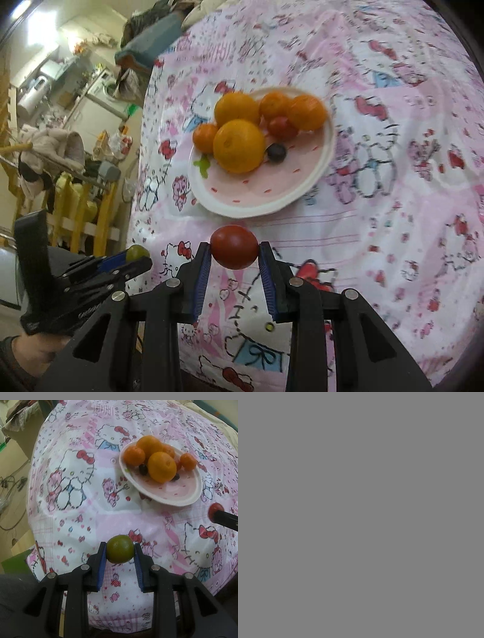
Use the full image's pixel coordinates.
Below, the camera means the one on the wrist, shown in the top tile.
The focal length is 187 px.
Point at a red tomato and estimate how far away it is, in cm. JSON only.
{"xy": [235, 247], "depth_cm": 11.2}
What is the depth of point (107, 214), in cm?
121.0
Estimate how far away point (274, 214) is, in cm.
19.1
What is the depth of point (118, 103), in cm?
204.8
